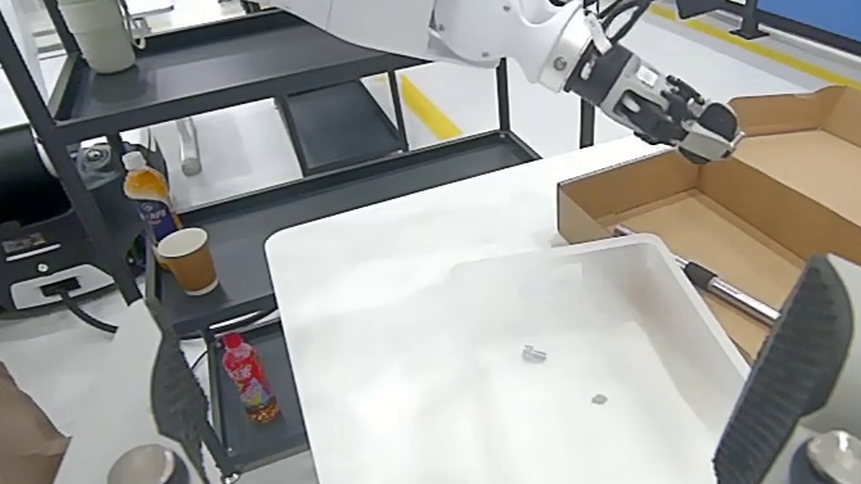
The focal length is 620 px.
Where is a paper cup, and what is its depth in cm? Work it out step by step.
Pixel: (186, 252)
Endpoints: (178, 231), (193, 294)
Apparent span = sqrt((193 - 178)^2 + (294 - 231)^2) = 65 px
Actual span: about 11.4 cm
Distance = focal length * actual span / apparent span = 620 * 11.4 / 65 = 108.7 cm
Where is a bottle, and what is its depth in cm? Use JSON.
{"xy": [243, 365], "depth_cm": 117.1}
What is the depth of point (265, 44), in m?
1.041
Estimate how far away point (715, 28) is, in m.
3.101
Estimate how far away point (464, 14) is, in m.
0.512
